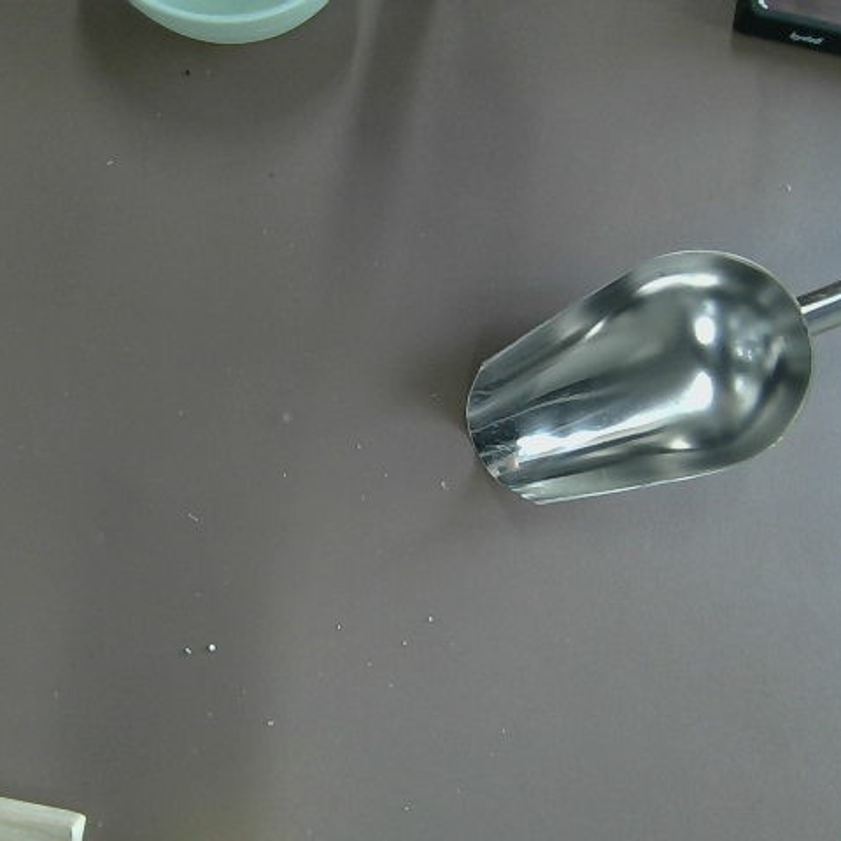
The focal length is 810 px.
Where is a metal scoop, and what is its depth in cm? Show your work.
Location: (638, 375)
Edges: (675, 252), (719, 470)
Size in pixels = sqrt((719 - 675)^2 + (470 - 252)^2) = 222 px
Actual size: about 9.9 cm
Distance = focal length * actual size / size in pixels = 810 * 9.9 / 222 = 36.1 cm
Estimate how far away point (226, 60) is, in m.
0.397
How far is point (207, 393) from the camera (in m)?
0.384
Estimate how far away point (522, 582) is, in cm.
38.3
